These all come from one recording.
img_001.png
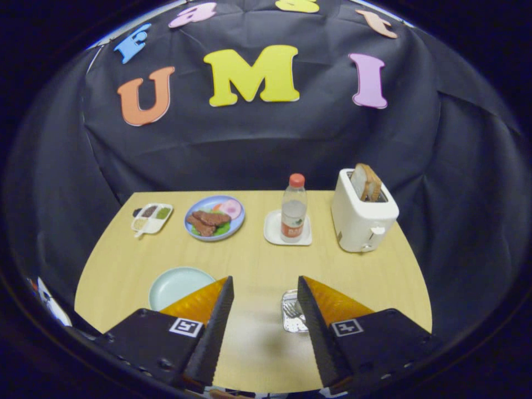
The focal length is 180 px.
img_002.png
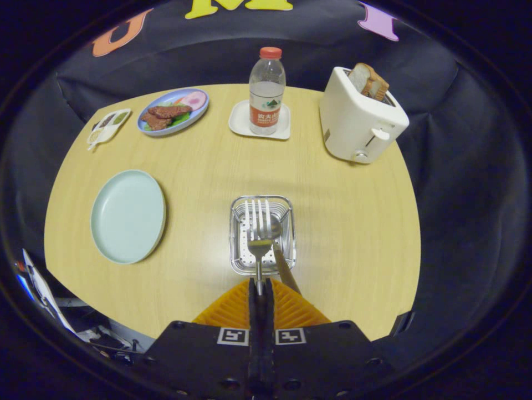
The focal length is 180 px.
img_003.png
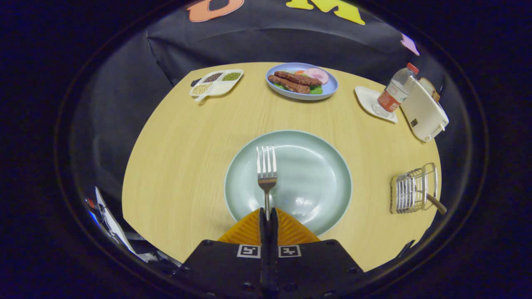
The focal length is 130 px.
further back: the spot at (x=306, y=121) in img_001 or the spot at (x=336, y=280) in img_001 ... the spot at (x=306, y=121) in img_001
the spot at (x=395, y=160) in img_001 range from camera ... 25 in
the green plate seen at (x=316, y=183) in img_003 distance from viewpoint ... 9 in
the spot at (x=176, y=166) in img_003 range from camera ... 10 in
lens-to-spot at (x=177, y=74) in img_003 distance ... 21 in
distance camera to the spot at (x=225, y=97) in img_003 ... 13 in
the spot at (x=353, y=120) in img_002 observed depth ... 9 in
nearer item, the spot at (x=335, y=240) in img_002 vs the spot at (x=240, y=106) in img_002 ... the spot at (x=335, y=240) in img_002
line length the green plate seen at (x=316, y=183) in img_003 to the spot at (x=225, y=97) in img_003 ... 13 in
